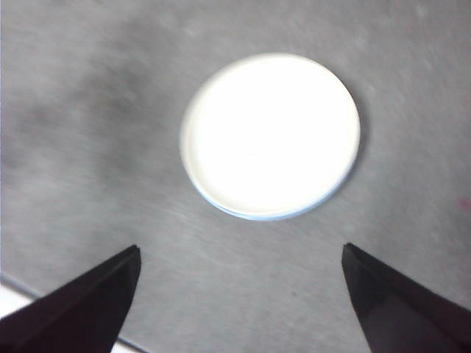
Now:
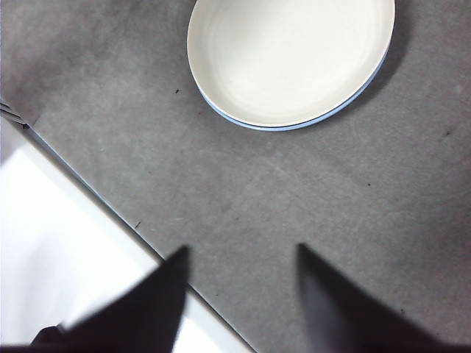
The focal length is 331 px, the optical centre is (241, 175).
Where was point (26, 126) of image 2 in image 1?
out of view
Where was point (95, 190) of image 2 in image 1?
[23, 283]
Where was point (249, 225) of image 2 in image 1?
[166, 268]
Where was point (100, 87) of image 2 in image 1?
[16, 191]
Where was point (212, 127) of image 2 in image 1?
[121, 198]
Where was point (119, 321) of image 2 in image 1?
on the gripper
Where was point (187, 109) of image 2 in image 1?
[97, 190]
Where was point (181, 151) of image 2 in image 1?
[98, 225]
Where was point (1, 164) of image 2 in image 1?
out of view
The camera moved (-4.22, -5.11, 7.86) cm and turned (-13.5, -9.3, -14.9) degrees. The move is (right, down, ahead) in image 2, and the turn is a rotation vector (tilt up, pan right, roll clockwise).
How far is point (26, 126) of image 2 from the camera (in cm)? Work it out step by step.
Match in image 1: out of view, so can't triangulate
Depth by eye ≈ 44.6 cm
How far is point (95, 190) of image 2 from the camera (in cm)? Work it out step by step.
Match in image 1: (23, 283)
Lens distortion: small
With the camera's turn undone = (23, 283) rotated by (13.5, 9.3, 14.9) degrees = (89, 151)
Disparity in y = 151 − 190 = -39 px
Pixels from centre = 151 − 175 = -24 px
Depth = (focal length × move down − pixels from centre × move ahead) ÷ disparity = (331 × (-5.11) − (-24) × 7.86) ÷ (-39) = (-1691.41 − (-188.64)) ÷ (-39) = -1502.77 ÷ (-39) = 38.5 cm
